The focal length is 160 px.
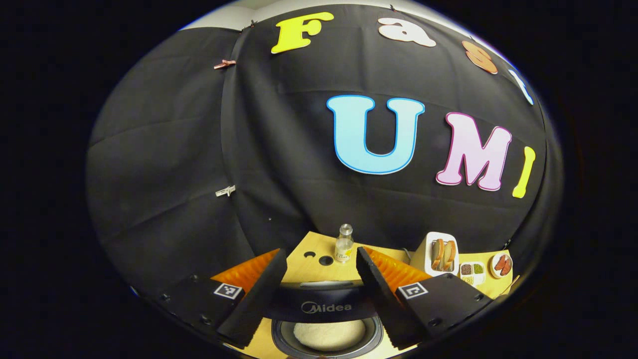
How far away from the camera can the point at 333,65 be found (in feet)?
1.40

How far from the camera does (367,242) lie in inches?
25.48

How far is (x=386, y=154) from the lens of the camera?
50.4cm

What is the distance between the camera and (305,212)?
27.09 inches

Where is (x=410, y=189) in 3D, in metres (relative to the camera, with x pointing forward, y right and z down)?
(0.518, 0.333, 0.026)

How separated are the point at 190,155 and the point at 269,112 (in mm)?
387

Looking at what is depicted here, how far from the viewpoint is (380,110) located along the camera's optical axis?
1.505 ft

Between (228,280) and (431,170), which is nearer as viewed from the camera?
(228,280)

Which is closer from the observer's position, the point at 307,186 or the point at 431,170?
the point at 431,170

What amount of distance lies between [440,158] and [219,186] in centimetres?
92.4

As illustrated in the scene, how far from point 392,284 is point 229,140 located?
78.3 cm

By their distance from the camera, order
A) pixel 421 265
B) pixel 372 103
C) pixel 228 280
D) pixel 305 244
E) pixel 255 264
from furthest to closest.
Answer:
pixel 305 244 > pixel 372 103 > pixel 421 265 > pixel 255 264 > pixel 228 280

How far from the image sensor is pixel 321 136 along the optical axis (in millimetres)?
565

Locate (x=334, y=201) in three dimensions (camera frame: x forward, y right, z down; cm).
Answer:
(63.5, 6.1, 8.4)

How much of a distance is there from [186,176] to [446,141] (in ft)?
3.26

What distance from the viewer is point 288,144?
0.59 metres

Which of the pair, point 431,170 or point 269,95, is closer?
point 431,170

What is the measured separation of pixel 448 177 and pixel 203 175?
3.222ft

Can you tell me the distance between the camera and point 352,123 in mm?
510

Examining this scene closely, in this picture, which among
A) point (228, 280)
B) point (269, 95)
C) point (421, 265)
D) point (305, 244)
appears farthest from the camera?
point (305, 244)

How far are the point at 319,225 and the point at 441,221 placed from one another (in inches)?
21.19

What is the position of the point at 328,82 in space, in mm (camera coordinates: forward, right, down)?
(468, 31, -412)

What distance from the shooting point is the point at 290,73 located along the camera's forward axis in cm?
48.4
